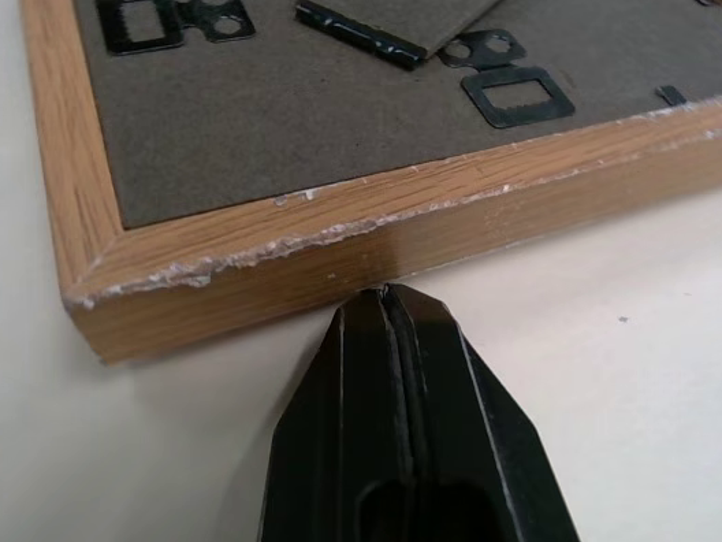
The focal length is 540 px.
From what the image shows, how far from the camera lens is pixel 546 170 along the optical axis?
0.312ft

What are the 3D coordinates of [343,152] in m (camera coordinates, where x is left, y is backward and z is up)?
(0.003, -0.091, 0.020)

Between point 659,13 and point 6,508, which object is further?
point 659,13

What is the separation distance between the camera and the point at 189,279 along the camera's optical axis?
75 mm

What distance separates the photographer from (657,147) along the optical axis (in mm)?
103

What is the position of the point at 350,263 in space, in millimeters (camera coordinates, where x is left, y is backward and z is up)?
(2, -89, 1)

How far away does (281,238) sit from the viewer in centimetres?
7.9

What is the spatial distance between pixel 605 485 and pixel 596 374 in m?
0.021

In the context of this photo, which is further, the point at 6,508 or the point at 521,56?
the point at 521,56

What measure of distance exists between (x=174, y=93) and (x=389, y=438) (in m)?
0.071

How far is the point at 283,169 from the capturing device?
87mm

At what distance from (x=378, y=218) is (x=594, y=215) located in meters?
0.054

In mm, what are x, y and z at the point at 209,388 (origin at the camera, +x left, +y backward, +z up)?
(27, -96, -21)

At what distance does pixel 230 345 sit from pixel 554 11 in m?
0.109

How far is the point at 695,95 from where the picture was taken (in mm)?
115

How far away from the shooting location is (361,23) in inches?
4.39

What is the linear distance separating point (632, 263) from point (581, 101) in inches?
1.53

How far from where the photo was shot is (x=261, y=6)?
4.50 inches

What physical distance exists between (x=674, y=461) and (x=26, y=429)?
111mm

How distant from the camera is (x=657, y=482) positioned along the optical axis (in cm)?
9.5
